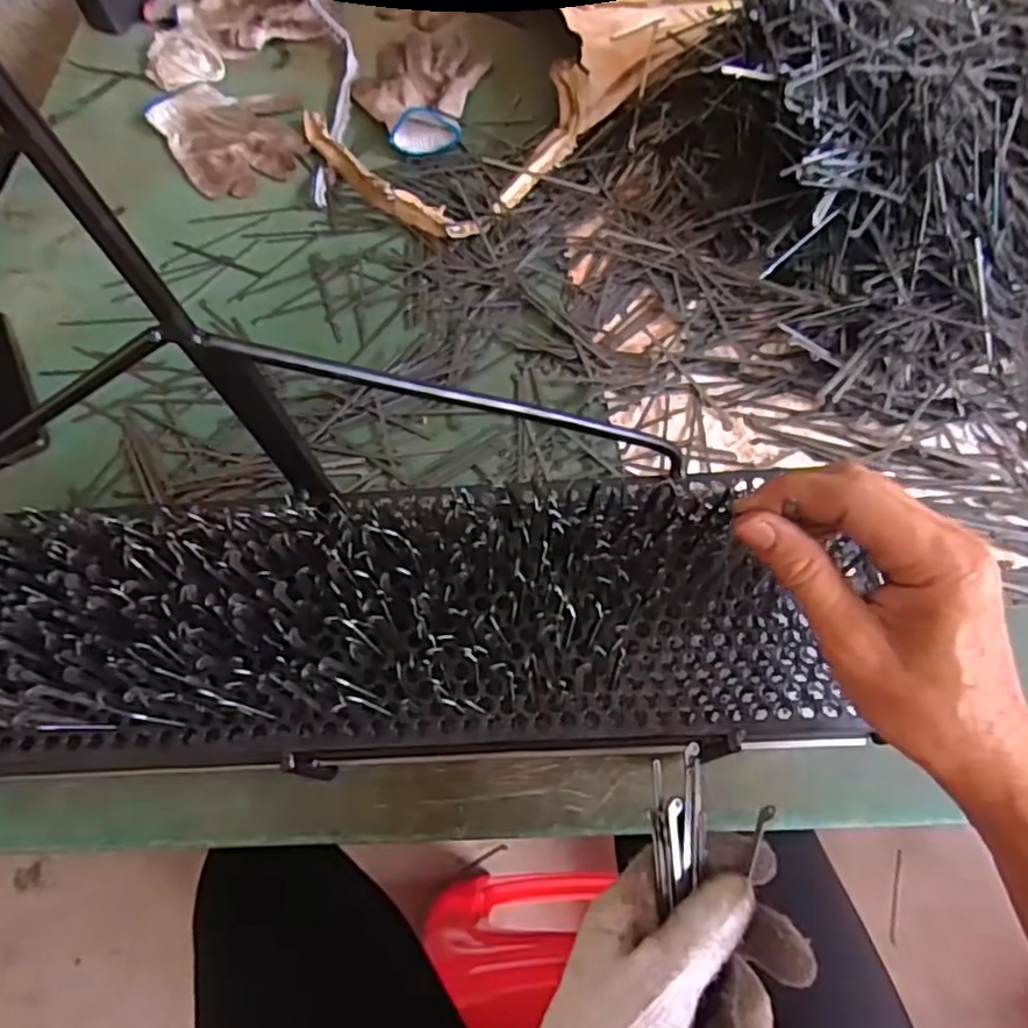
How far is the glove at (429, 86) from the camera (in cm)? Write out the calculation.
Opposite edges: (472, 49), (390, 145)
True size ≈ 13.0 cm
Size in the image = √((472 - 390)² + (145 - 49)²) = 126 px
Focal length ≈ 690 px
Depth = focal length × true size / size in the image = 690 × 13.0 / 126 = 71.2 cm
